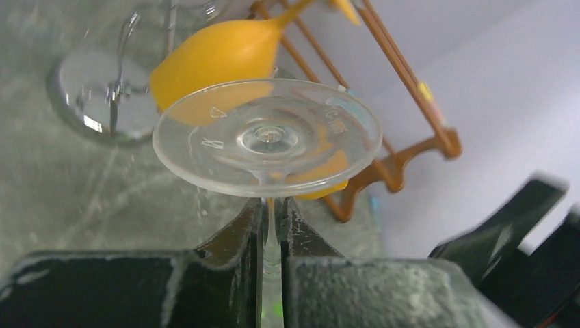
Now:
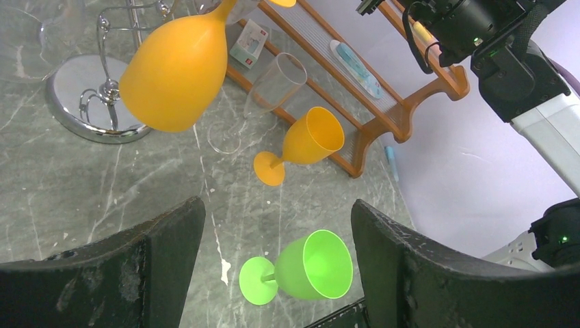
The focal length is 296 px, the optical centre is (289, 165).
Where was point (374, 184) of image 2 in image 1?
[358, 232]
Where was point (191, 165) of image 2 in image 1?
[186, 182]
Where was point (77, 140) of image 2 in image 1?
[71, 134]
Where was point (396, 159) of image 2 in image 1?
[380, 211]
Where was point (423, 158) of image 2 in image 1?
[406, 213]
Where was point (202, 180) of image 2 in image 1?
[195, 199]
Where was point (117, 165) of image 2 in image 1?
[109, 169]
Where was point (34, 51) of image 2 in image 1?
[45, 36]
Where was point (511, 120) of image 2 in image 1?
moved
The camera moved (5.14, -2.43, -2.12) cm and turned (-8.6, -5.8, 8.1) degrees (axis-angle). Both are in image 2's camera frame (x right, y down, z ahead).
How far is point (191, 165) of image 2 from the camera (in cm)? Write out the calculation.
Match in image 1: (186, 182)
Lens distortion: small
Without the rotation = (186, 182) rotated by (8.6, 5.8, -8.1) degrees = (219, 150)
Parallax in x = 219 − 191 = 28 px
Pixels from centre = 219 − 289 = -70 px
Depth = (focal length × move right − pixels from centre × move ahead) / parallax = (296 × 5.14 − (-70) × (-2.12)) / 28 = (1521.44 − 148.4) / 28 = 1373.04 / 28 = 49.0 cm
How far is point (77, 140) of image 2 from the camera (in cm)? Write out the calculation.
Match in image 1: (71, 134)
Lens distortion: small
Without the rotation = (71, 134) rotated by (8.6, 5.8, -8.1) degrees = (106, 120)
Parallax in x = 106 − 77 = 29 px
Pixels from centre = 106 − 289 = -183 px
Depth = (focal length × move right − pixels from centre × move ahead) / parallax = (296 × 5.14 − (-183) × (-2.12)) / 29 = (1521.44 − 387.96) / 29 = 1133.48 / 29 = 39.1 cm
